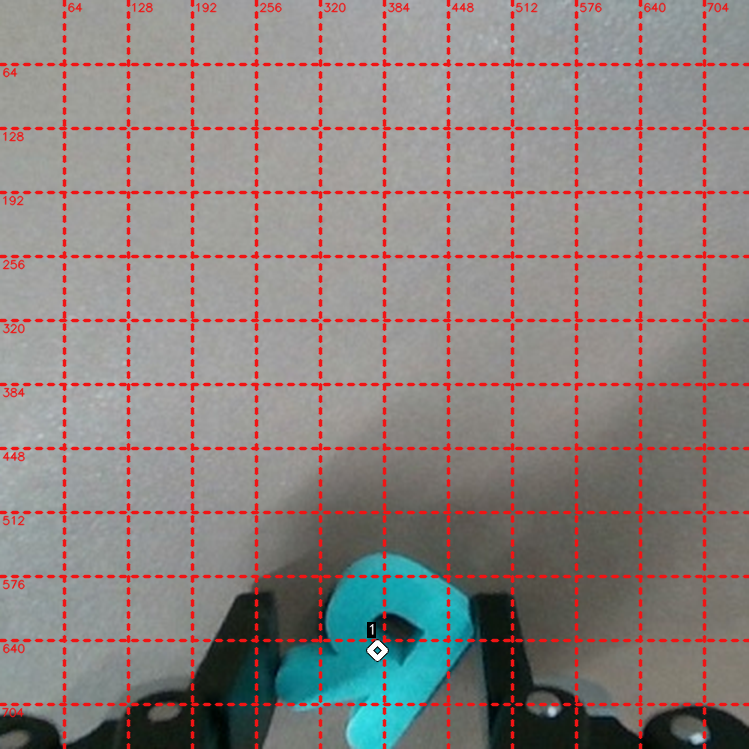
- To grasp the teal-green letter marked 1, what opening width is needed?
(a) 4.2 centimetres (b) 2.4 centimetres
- b
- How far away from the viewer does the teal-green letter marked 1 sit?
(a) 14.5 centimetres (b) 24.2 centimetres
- a
